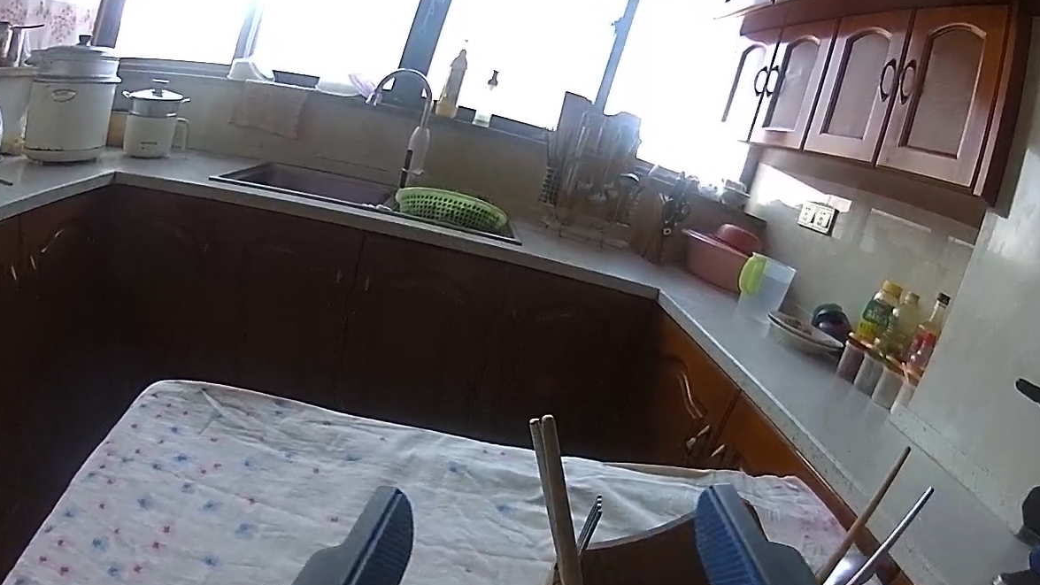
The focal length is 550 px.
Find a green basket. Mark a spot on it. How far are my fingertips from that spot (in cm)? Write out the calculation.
Where the fingertips would meet: pixel (554, 496), depth ≈ 13.1 cm
Green basket: pixel (440, 205), depth ≈ 128.8 cm
Ahead = object depth - fingertip depth = 128.8 - 13.1 = 115.7 cm
Right of the fingertips ≈ -28.2 cm
Down from the fingertips ≈ -39.9 cm
Total distance = sqrt(ahead^2 + right^2 + down^2) = sqrt(115.7^2 + (-28.2)^2 + (-39.9)^2) = 125.6 cm
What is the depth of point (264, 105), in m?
1.448
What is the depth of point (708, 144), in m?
1.969
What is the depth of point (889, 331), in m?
1.160
